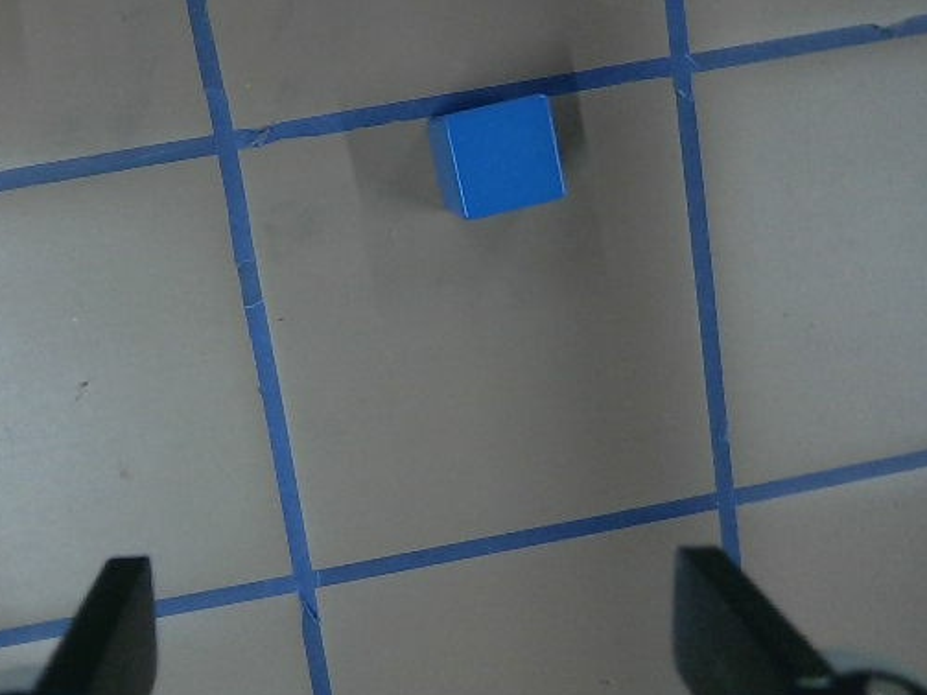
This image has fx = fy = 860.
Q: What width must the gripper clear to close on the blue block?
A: 58 mm
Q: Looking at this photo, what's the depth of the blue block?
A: 394 mm
